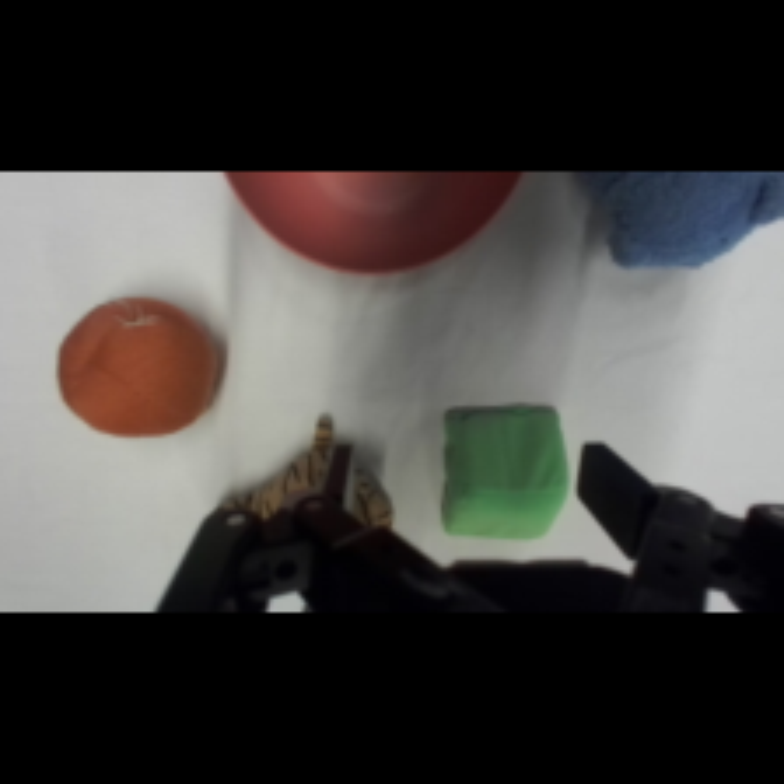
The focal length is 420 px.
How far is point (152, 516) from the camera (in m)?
0.35
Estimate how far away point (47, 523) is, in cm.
35.4
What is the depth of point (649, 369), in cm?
31.1
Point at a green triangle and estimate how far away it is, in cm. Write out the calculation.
Position in the image: (505, 467)
Opposite edges: (505, 407), (505, 537)
Apparent span = 537 − 407 = 130 px
True span ≈ 9.3 cm
Depth = focal length × true span / apparent span = 420 × 9.3 / 130 = 30.0 cm
